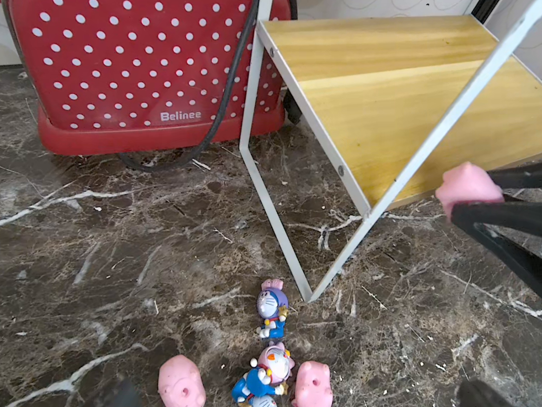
**If you ran np.fliplr on the photo, which side would the pink pig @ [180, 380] appear on, left or right?**
right

**Suppose the pink pig is slid to the right in the camera's view while the gripper stays still. Relative to the gripper, is the pink pig moving away from it or toward it?**
toward it

**A gripper heading camera-right to come level with the red toaster halts here. Which error is this, overshot or stopped short?**
overshot

**Suppose the right side of the image were blacked out. Would the red toaster be hidden?**
no

**Suppose the photo is turned upside down. Does the pink pig end up nearer the bottom than the red toaster?**
no

